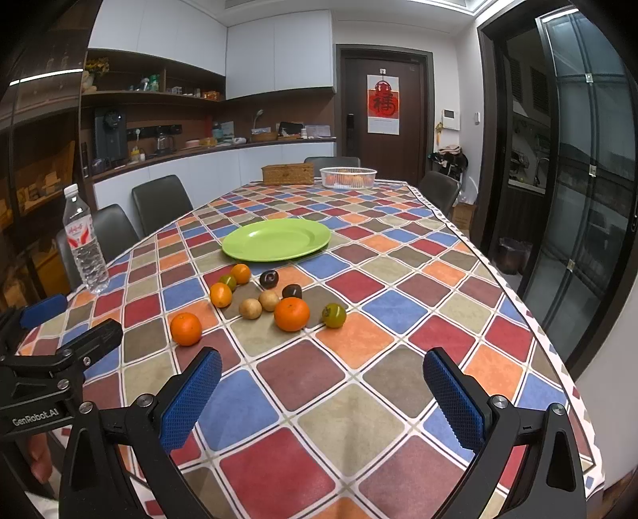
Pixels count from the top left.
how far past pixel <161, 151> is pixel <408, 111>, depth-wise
0.66 m
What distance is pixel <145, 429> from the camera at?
0.05 m
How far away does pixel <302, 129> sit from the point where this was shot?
2.06 m
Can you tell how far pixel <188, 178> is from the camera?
1.37 m
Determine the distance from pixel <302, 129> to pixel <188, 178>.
1.24 m
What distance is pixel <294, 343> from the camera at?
0.26 m
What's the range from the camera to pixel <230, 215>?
0.72 m
